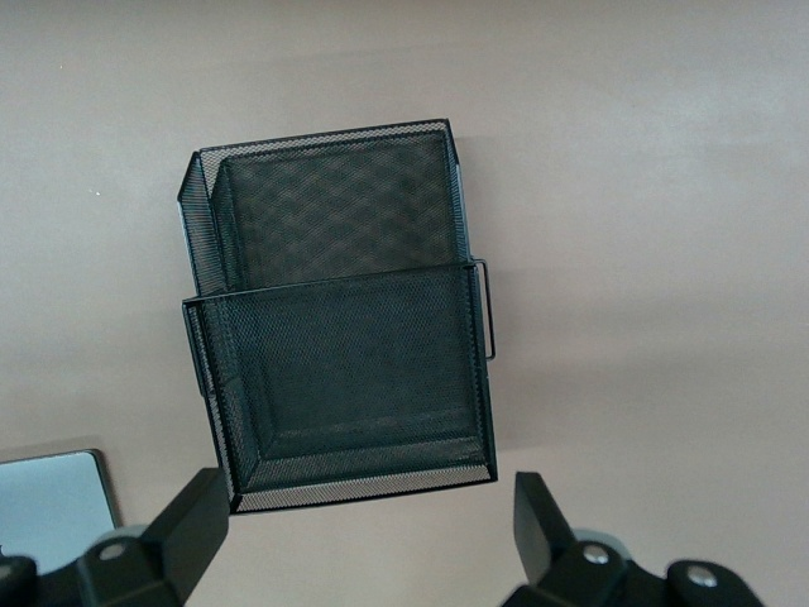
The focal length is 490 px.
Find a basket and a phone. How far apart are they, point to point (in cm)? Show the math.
Basket: pixel (338, 323), depth ≈ 56.1 cm
Phone: pixel (57, 508), depth ≈ 59.4 cm
Gap in the image plane ≈ 41.8 cm
Depth gap = 59.4 - 56.1 = 3.3 cm
Total distance = √(gap in the image plane² + depth gap²) = √(41.8² + 3.3²) = 41.9 cm
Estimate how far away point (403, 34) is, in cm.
51.4
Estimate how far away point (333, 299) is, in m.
0.556
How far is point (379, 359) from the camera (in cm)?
56.9
